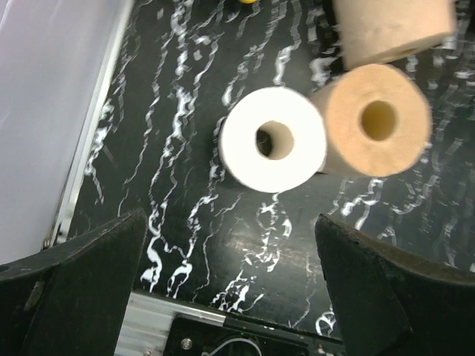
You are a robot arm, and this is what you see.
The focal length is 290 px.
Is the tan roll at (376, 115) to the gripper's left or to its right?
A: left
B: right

B: right

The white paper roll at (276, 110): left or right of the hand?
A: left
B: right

B: right

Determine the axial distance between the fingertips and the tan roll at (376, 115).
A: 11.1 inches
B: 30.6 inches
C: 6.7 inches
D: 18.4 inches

C: 6.7 inches

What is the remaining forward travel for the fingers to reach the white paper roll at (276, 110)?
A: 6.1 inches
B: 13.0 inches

A: 6.1 inches

